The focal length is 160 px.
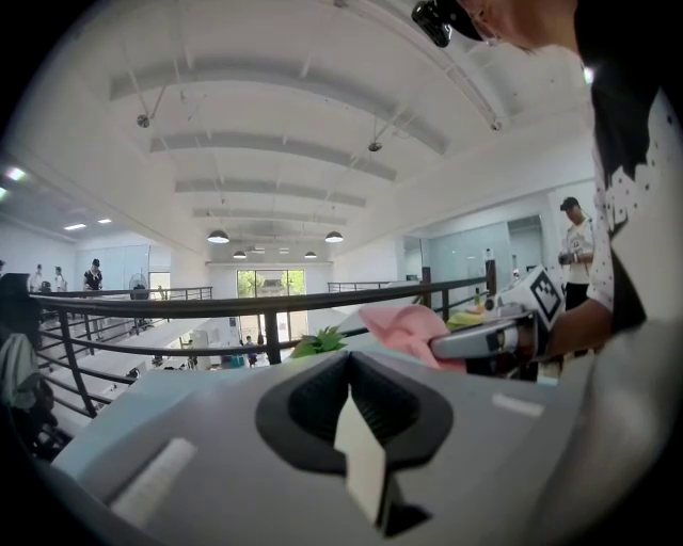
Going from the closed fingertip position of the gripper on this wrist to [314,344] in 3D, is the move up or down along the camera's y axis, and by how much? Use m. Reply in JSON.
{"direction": "down", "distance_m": 0.184}

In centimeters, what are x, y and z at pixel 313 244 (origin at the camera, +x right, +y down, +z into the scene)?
(-143.8, -119.8, 668.5)

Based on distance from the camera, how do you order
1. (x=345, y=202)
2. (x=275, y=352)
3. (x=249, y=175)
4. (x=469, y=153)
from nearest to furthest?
(x=275, y=352) < (x=469, y=153) < (x=249, y=175) < (x=345, y=202)

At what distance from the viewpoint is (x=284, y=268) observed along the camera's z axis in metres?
6.128

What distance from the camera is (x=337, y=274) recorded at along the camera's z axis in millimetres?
7018

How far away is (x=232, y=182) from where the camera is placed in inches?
137.13

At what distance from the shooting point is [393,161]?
11.028 feet

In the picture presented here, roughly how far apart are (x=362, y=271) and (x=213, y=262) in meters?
5.853

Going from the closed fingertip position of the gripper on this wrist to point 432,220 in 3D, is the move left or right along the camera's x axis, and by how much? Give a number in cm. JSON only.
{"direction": "right", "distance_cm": 204.7}

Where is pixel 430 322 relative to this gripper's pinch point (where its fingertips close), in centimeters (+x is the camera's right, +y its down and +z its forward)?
(9.2, 0.7, 6.7)

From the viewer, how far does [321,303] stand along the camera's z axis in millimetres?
773

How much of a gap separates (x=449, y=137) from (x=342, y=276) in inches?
228.02

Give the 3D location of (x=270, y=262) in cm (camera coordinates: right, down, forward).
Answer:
(-303.4, -39.8, 601.4)

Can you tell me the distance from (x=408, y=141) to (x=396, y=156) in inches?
21.14

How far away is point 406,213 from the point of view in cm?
414.1

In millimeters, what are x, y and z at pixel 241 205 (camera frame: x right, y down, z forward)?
(-3441, -2215, 4482)

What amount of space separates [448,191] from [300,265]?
549.9 cm

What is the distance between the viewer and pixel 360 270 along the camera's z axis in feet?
19.459

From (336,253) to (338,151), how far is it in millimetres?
4099

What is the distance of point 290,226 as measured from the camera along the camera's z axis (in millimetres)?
6065

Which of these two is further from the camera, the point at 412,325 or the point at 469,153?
the point at 469,153

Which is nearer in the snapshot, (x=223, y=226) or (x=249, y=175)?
(x=249, y=175)

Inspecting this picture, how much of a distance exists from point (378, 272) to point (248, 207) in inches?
192.87

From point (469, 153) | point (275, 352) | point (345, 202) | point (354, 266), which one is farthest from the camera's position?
point (354, 266)

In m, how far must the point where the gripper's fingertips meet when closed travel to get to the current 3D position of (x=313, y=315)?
7.547

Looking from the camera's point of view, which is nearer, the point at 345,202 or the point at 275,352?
the point at 275,352

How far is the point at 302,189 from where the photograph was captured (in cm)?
435.1
